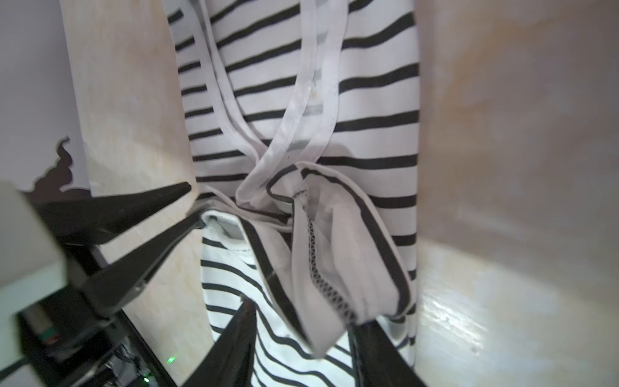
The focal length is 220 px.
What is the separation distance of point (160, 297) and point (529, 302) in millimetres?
417

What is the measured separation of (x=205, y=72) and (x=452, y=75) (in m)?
0.18

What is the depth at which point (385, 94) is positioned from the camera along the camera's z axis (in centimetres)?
11.0

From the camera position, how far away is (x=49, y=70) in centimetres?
40.8

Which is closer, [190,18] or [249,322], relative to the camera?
[249,322]

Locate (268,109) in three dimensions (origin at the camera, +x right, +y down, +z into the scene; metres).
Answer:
(-0.024, -0.050, 0.155)

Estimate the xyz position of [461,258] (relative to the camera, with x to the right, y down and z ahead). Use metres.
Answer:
(0.078, 0.033, 0.105)

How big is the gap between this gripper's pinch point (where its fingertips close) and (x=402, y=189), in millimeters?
73

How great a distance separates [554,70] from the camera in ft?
0.26

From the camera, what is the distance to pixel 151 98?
246mm

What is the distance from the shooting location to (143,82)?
249mm

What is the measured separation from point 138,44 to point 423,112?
0.983 feet

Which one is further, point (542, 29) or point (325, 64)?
point (325, 64)

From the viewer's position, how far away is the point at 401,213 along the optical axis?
0.11m

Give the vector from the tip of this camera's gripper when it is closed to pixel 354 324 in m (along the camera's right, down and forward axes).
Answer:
(0.019, -0.006, -0.020)

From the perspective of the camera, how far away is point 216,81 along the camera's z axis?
0.18 metres

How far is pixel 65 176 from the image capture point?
467mm

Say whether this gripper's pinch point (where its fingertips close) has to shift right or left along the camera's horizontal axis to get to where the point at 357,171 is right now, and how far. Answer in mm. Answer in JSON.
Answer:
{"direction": "right", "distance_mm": 32}

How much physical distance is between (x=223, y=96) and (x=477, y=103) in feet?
0.55

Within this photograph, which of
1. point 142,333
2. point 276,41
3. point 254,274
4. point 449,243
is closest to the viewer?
point 449,243

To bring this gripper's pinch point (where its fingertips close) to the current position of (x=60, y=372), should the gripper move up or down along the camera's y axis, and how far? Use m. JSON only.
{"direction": "down", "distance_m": 0.041}

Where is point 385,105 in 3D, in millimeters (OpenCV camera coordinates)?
(43, -38, 111)

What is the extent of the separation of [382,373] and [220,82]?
195 mm

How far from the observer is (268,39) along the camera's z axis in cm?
14.5

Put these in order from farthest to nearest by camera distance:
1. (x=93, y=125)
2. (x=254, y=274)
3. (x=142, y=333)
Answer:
(x=142, y=333)
(x=93, y=125)
(x=254, y=274)

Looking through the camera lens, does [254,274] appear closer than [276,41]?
No

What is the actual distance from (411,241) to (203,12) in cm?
21.6
